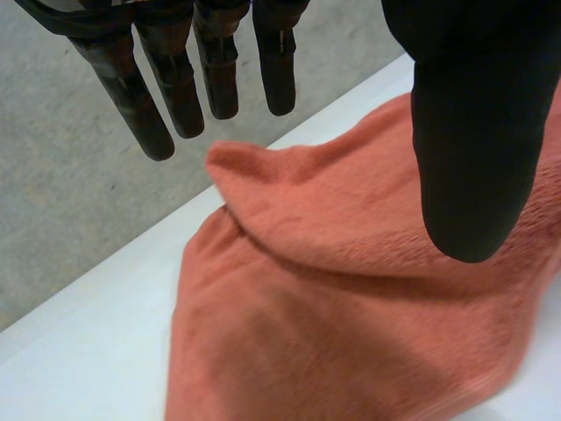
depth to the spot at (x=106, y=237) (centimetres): 62.7
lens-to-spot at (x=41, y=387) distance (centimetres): 33.3
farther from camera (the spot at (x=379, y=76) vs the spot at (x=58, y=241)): spot at (x=379, y=76)
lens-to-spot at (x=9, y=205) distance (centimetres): 55.2
